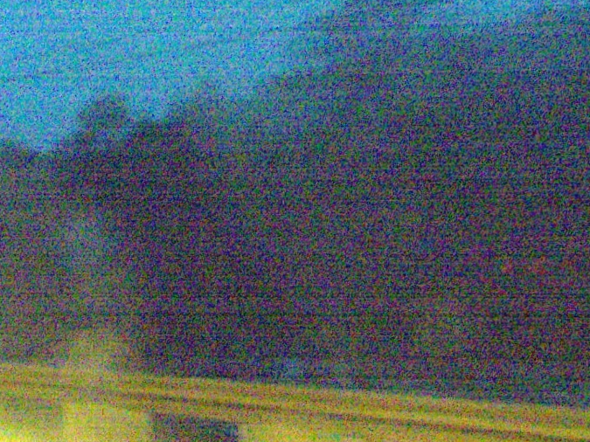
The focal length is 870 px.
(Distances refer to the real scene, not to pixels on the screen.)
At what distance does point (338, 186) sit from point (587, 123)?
791cm

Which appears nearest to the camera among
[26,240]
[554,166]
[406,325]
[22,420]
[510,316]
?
[22,420]

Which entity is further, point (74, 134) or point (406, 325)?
point (74, 134)

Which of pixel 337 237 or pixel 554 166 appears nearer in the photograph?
pixel 337 237

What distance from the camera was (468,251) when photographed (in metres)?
37.4

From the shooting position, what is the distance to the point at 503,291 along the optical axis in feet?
121

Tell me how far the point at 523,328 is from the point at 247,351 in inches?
415

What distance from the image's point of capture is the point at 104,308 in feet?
180

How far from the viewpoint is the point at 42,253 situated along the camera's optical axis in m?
70.8

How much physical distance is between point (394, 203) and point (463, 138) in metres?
3.87

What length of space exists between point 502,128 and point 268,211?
11237mm

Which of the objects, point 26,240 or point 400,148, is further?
point 26,240

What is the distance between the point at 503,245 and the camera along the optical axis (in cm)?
3713

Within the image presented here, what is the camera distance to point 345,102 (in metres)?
29.7

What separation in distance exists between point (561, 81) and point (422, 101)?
459 cm

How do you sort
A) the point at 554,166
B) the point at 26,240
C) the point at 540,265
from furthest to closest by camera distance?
the point at 26,240 → the point at 540,265 → the point at 554,166

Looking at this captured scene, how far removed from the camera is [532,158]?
127ft

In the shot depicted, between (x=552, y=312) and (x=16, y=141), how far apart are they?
4242 centimetres

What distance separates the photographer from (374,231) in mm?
31648

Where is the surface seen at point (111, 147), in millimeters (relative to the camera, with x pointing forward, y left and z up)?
(62222, 13265, 5240)

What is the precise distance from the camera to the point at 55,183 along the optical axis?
62.4 meters

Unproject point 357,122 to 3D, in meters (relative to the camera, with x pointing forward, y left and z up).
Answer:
(29.53, -1.91, 3.09)

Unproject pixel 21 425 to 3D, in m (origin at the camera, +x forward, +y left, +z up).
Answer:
(27.15, 8.87, -6.48)
